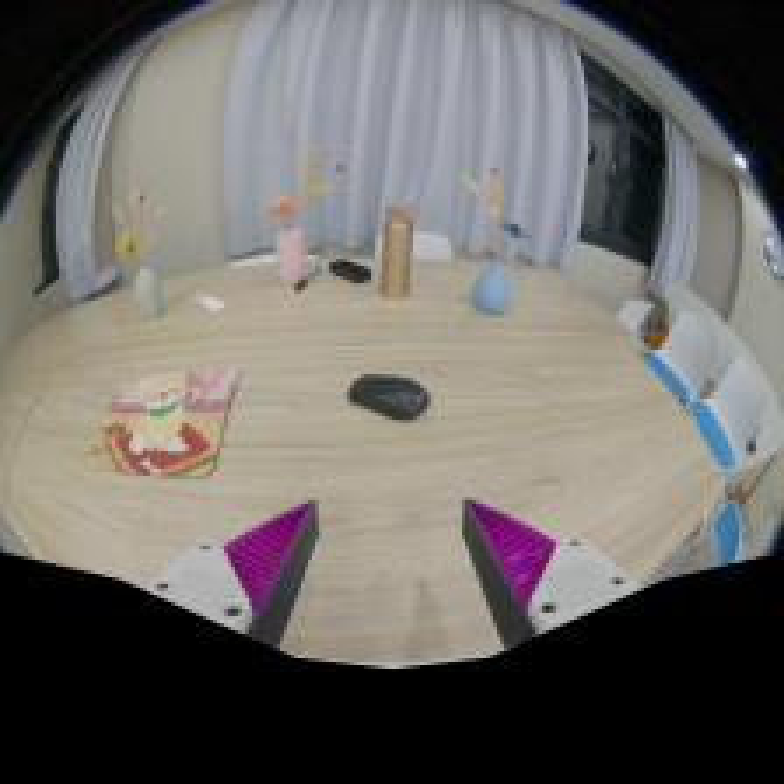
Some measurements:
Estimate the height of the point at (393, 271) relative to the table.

67 millimeters

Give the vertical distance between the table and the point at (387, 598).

0 millimeters

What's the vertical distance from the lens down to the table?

292 millimeters

